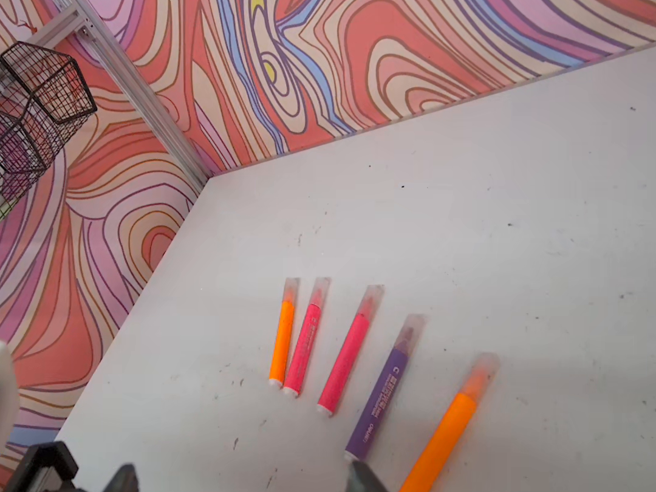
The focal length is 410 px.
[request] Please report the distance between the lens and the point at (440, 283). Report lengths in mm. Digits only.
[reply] 434
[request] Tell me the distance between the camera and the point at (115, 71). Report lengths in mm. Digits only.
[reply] 716
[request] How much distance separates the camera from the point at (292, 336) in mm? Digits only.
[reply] 460
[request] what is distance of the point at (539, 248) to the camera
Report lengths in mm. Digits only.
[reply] 418
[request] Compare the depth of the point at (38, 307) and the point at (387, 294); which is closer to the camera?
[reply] point at (387, 294)
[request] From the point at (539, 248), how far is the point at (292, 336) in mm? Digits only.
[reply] 247
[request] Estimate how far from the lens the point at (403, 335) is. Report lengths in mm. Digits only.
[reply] 405
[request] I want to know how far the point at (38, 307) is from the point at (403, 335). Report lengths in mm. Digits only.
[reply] 554
